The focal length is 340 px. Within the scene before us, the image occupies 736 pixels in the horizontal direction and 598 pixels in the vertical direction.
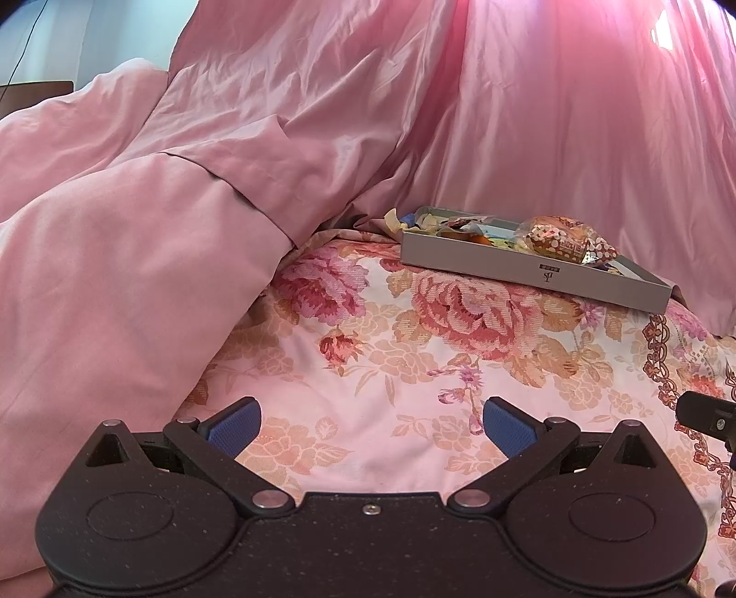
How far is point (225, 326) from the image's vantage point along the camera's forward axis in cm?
26.6

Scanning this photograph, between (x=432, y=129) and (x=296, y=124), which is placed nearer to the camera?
(x=296, y=124)

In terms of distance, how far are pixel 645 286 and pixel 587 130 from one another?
0.38 meters

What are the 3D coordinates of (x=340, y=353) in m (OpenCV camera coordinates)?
(-0.030, 0.034, 0.332)

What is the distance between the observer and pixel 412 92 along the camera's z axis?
0.50 metres

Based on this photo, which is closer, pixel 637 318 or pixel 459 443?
pixel 459 443

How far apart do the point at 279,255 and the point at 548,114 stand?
49.9 cm

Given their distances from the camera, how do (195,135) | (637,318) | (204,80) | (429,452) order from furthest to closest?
(204,80) > (195,135) > (637,318) > (429,452)

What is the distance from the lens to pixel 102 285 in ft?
0.54

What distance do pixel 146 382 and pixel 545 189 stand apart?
0.62 metres

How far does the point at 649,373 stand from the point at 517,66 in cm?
49.8

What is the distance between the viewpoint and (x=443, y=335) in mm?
356

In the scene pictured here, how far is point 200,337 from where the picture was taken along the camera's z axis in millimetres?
232

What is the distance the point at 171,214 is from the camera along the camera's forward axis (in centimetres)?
23.1

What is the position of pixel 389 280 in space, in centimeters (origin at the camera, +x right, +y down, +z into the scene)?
(1.9, -4.0, 37.2)

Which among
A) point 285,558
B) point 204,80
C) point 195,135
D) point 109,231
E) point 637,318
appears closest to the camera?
point 285,558

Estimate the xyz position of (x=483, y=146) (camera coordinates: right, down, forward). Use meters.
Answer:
(0.185, -0.285, 0.499)

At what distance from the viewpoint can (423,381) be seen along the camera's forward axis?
0.30 m

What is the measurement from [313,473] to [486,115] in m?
0.56

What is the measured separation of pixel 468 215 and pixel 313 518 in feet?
1.90

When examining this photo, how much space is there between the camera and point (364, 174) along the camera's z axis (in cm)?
46.4

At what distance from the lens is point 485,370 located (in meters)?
0.33

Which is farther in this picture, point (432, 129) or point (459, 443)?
point (432, 129)
